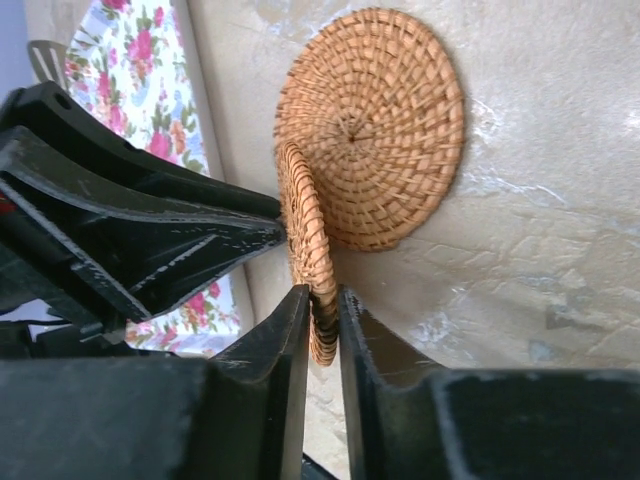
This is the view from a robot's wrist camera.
Prompt: At what distance from the camera does point (201, 115) appear? No need to be exact. Say it as you would aloud.
Response: Twenty-five centimetres.

Prompt: How far does the camera sit from point (243, 144)? No need to be exact. Say it as you would aloud.
Response: Twenty-five centimetres.

Prompt: Point (169, 188) or point (459, 82): which one is nearer the camera?
Response: Point (459, 82).

Prompt: Between point (201, 115) and point (337, 217), how far is it? No need to be exact. Say it as you would aloud.
Response: Thirteen centimetres.

Prompt: ok so point (337, 217) and point (120, 216), which one is further away from the camera in this shot
Response: Point (337, 217).

Prompt: I'm checking: point (163, 156) further than 60 centimetres from the camera?
Response: No.

